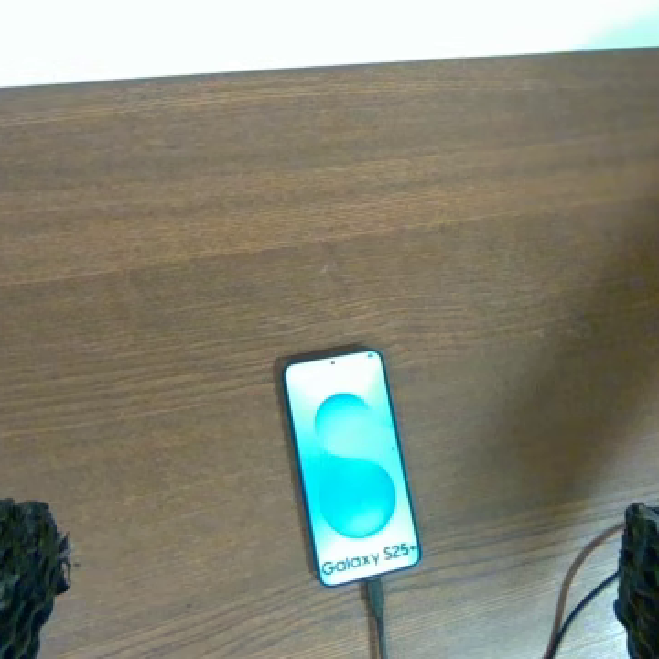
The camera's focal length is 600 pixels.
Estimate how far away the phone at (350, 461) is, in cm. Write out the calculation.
Actual size ≈ 15.7 cm
Opposite edges: (331, 356), (371, 576)
Size in the image = sqrt((371 - 331)^2 + (576 - 356)^2) = 224 px
Depth = focal length * actual size / size in the image = 600 * 15.7 / 224 = 42.1 cm
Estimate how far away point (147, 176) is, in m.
0.44
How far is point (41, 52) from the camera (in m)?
0.41
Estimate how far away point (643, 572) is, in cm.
9.2
